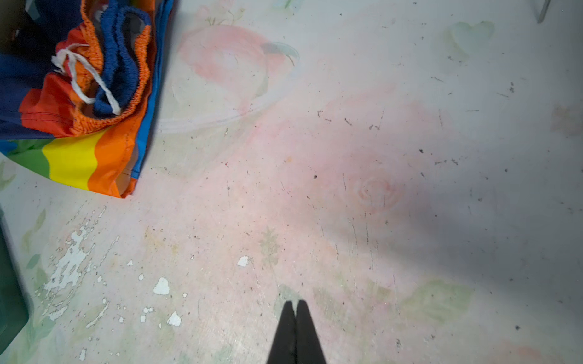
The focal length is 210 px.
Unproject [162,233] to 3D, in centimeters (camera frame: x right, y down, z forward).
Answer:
(-14.9, 5.6, 24.4)

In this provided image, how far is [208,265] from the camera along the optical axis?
0.22m

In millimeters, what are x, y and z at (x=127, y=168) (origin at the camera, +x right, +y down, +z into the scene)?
(-204, -15, 266)

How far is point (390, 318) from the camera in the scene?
0.17m

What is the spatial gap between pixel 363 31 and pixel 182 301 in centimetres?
32.7

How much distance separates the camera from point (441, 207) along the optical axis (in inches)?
6.88

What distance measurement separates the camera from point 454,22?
204 mm

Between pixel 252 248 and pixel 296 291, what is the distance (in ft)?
0.18

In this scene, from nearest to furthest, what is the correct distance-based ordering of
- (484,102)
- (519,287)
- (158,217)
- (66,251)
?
(519,287)
(484,102)
(158,217)
(66,251)

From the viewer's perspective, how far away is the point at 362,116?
0.21 meters

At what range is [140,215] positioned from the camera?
0.26 metres

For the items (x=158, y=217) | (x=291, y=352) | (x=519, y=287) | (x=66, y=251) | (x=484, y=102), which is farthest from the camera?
(x=66, y=251)

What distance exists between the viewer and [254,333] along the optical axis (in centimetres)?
19.4

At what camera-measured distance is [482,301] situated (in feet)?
0.51

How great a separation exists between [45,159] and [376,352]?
0.46 meters

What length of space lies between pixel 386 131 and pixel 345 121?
0.130ft

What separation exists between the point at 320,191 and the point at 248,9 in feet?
0.81

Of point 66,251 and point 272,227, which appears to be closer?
point 272,227

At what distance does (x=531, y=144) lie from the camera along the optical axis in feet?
0.55

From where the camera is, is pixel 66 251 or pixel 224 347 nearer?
pixel 224 347

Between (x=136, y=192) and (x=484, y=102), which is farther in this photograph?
(x=136, y=192)

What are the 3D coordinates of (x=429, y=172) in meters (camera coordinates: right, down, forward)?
(0.119, -0.008, 0.183)

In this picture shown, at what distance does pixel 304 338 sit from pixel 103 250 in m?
0.31
